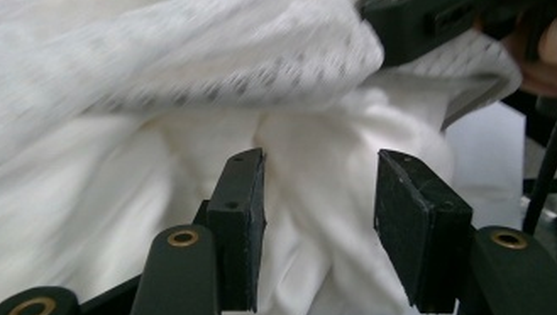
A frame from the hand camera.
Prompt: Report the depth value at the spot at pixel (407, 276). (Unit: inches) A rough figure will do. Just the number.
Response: 3

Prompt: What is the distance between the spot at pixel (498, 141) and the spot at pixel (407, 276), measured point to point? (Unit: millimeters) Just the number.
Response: 338

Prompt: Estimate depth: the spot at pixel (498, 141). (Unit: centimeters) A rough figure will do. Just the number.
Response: 36

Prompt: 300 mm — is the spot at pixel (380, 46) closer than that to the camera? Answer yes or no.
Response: Yes.

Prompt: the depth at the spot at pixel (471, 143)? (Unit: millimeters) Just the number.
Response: 343

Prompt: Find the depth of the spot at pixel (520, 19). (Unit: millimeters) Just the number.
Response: 162

